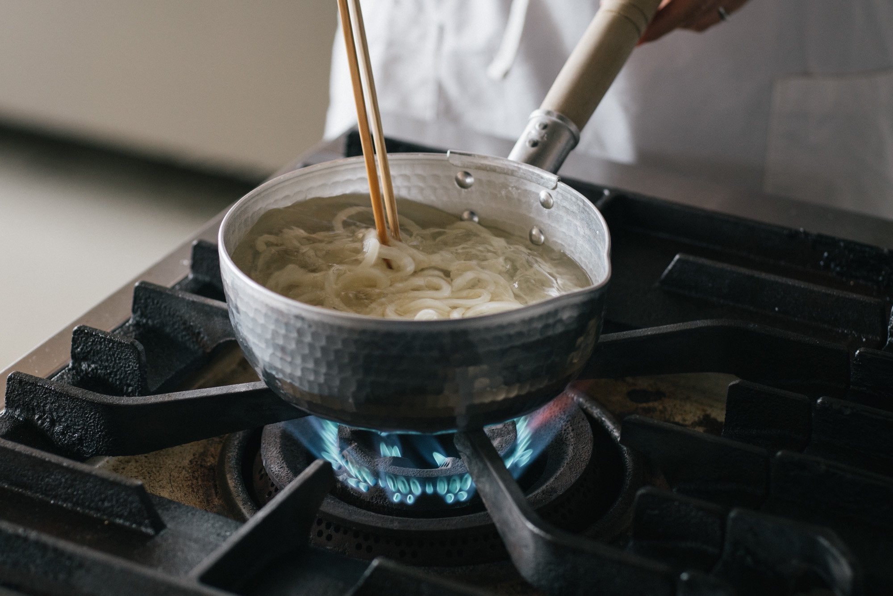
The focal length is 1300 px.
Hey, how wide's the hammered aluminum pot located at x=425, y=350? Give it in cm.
17.3
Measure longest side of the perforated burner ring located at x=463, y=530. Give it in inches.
8.1
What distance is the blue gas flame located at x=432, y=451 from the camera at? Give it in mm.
715
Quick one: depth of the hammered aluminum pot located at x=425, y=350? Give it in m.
0.576
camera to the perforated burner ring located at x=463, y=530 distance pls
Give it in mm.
646
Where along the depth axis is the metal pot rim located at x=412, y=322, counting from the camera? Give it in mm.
570
